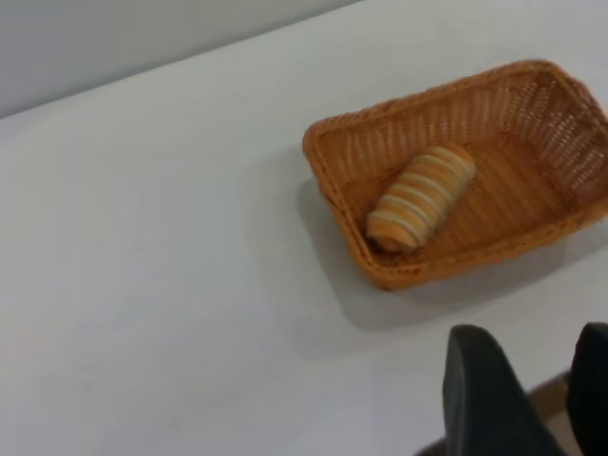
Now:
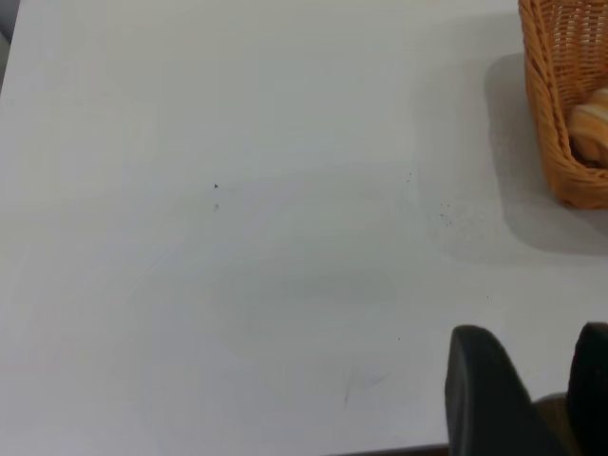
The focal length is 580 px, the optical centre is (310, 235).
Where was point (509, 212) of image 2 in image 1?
[346, 307]
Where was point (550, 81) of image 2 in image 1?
[342, 207]
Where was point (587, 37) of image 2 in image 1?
[363, 155]
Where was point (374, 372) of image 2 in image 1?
out of view
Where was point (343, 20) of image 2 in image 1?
[166, 178]
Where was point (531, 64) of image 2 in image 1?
[325, 196]
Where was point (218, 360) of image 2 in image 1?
out of view
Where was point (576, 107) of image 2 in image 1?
[369, 214]
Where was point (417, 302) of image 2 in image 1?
[295, 408]
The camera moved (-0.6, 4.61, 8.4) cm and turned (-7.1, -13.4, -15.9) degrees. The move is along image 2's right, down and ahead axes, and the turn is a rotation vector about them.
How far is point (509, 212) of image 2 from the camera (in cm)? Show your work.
Same point in image 1: (346, 307)
Lens distortion: small
With the camera's turn undone = (346, 307) rotated by (7.1, 13.4, 15.9) degrees = (472, 263)
Parallax in y = 263 - 212 = 51 px
Pixels from centre = 263 - 235 = 28 px
Depth = (focal length · move down - pixels from centre · move ahead) / parallax = (580 · 4.61 - 28 · 8.4) / 51 = (2673.8 - 235.2) / 51 = 2438.6 / 51 = 47.8 cm
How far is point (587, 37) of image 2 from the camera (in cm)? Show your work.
Same point in image 1: (363, 155)
Lens distortion: small
With the camera's turn undone = (363, 155) rotated by (7.1, 13.4, 15.9) degrees = (539, 113)
Parallax in y = 113 - 37 = 76 px
Pixels from centre = 113 - 235 = -122 px
Depth = (focal length · move down - pixels from centre · move ahead) / parallax = (580 · 4.61 - (-122) · 8.4) / 76 = (2673.8 - (-1024.8)) / 76 = 3698.6 / 76 = 48.7 cm
